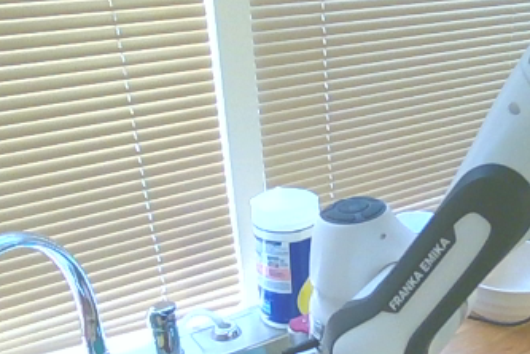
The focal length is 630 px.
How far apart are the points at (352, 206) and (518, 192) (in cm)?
22.6
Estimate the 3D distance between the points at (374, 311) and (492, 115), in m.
0.186
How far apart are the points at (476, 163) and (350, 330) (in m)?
0.184
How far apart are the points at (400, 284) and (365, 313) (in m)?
0.047
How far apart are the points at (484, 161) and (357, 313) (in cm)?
17.2
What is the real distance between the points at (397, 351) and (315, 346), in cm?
19.0
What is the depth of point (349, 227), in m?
0.622
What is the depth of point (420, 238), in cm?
49.7
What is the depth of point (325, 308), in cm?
68.3
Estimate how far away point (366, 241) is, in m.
0.628
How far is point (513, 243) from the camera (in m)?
0.470
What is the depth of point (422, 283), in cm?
50.5
